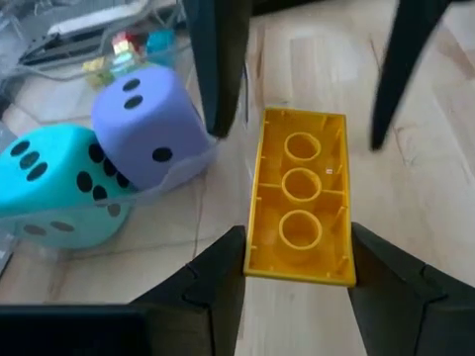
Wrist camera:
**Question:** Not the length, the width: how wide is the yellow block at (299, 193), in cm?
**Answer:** That'd be about 3 cm.

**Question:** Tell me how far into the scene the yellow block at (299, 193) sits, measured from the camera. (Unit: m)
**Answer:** Roughly 0.11 m.

